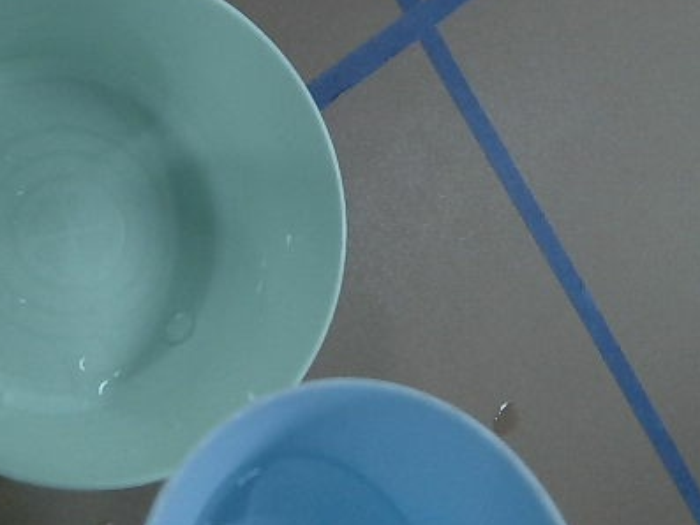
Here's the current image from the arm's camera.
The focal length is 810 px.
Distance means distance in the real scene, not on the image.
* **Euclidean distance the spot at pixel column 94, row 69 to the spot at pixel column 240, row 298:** 7 cm
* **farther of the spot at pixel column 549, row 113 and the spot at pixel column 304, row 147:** the spot at pixel column 549, row 113
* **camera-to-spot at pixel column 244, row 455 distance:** 17 cm
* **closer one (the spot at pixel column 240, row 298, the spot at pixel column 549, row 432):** the spot at pixel column 240, row 298
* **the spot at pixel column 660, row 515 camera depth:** 34 cm
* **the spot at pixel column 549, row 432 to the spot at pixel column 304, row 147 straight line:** 16 cm
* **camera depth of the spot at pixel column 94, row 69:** 21 cm
